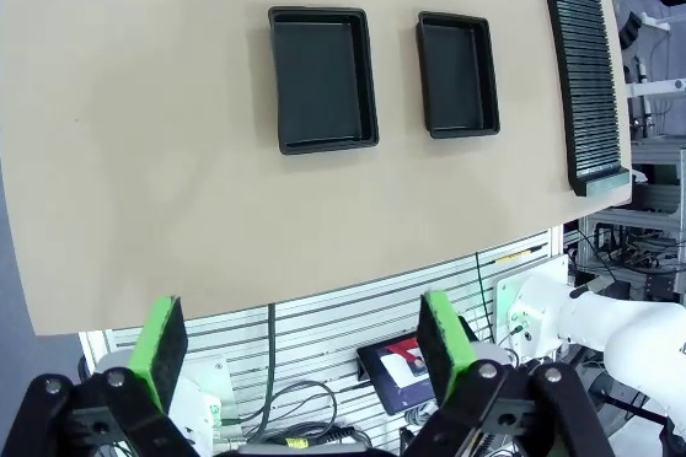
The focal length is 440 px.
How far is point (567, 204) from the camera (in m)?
0.76
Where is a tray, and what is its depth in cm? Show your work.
Location: (321, 44)
Opposite edges: (277, 81), (370, 73)
Apparent size = √((370 - 277)² + (81 - 73)²) = 93 px
True size ≈ 12.7 cm
Distance from the camera = focal length · true size / apparent size = 440 · 12.7 / 93 = 60.1 cm
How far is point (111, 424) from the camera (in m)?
0.09
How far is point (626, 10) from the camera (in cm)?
225.1
